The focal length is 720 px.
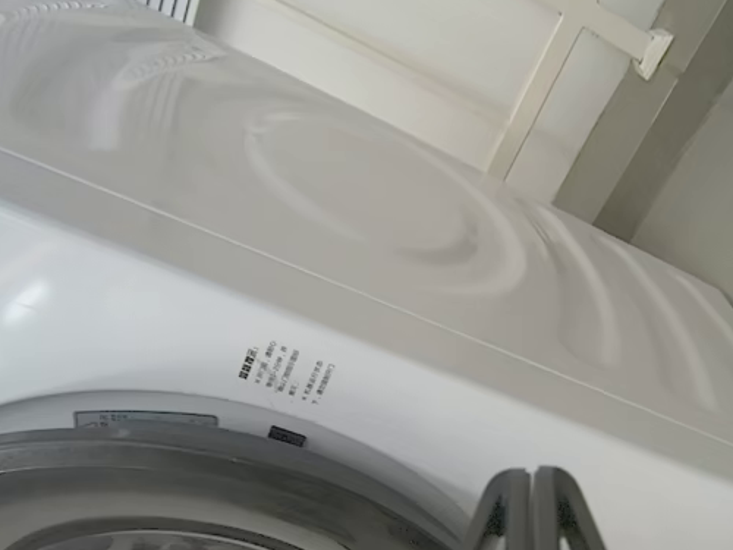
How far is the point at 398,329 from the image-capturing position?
0.436 m

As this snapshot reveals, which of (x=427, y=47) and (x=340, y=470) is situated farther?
(x=427, y=47)

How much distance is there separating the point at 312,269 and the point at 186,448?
0.421ft

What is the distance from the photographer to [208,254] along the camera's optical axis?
42.8 centimetres

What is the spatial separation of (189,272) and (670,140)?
97.9cm

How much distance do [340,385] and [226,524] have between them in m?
0.113

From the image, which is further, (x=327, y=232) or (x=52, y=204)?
(x=327, y=232)

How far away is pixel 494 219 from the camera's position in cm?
70.8

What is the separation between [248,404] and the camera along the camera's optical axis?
431mm

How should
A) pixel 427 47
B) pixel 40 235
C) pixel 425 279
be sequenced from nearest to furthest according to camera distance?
1. pixel 40 235
2. pixel 425 279
3. pixel 427 47

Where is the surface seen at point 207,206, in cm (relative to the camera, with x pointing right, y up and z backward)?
(-9.4, 3.8, -47.9)

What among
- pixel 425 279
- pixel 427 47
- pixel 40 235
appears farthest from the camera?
pixel 427 47

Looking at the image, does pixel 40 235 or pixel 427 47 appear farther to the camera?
pixel 427 47

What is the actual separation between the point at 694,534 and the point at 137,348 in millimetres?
371

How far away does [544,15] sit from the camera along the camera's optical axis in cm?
128.0

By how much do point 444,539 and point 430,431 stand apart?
6.6 centimetres

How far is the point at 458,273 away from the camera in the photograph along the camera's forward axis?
548 mm

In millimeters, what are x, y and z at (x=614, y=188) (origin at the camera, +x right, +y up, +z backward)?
(408, 148, -1208)

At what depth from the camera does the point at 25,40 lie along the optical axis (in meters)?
0.603

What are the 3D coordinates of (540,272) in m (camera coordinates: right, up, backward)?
(0.147, 0.005, -0.626)

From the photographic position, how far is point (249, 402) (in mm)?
430

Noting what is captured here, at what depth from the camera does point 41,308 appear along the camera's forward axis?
0.417 meters
